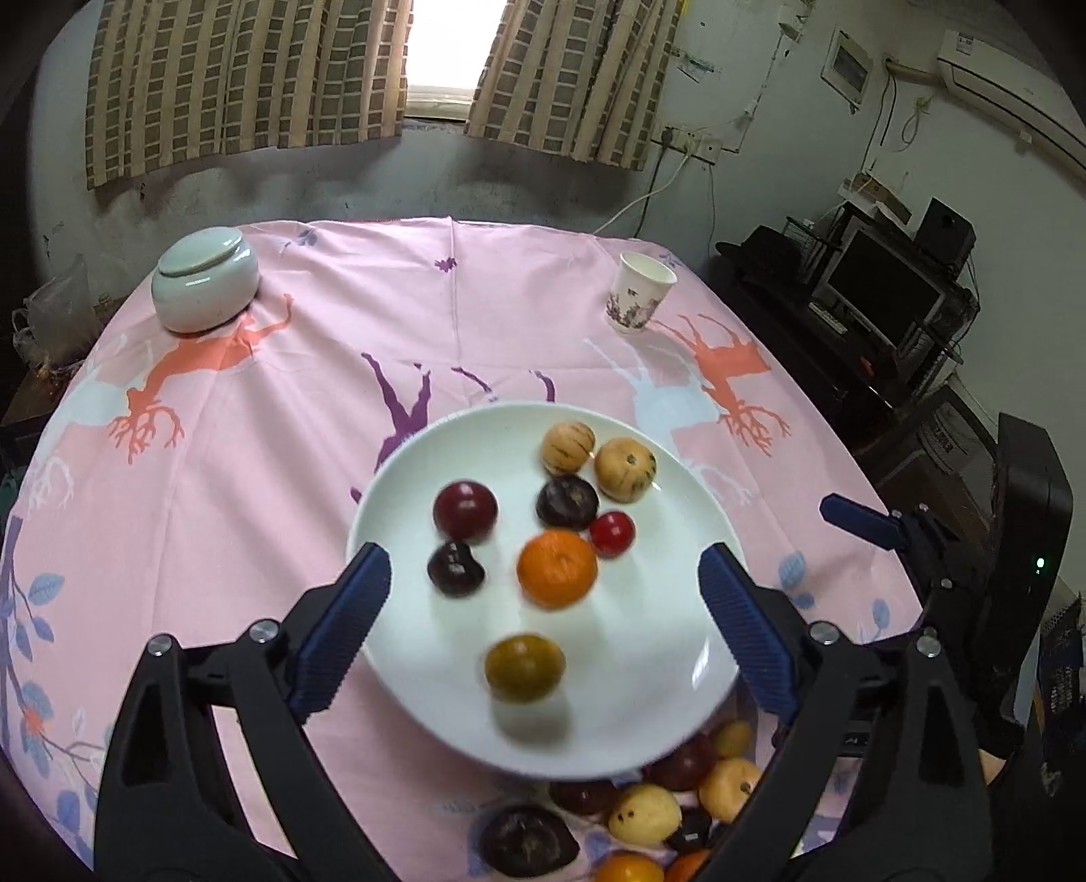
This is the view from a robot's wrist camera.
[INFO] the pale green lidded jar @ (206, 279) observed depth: 296 millimetres
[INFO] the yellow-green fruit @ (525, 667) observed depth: 178 millimetres
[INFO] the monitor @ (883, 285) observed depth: 1012 millimetres
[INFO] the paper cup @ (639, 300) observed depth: 450 millimetres
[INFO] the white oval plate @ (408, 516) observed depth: 247 millimetres
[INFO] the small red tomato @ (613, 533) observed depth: 256 millimetres
